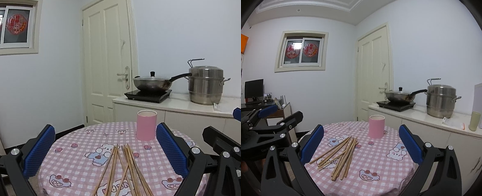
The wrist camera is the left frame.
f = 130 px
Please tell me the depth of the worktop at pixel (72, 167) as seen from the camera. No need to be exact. 0.32 metres
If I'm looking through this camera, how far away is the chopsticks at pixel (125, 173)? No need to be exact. 0.30 metres
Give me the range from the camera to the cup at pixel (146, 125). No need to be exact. 0.47 metres
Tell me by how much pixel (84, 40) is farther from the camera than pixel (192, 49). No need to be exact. 0.76 metres
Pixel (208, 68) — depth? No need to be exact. 0.64 metres
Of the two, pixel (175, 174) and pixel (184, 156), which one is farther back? pixel (175, 174)
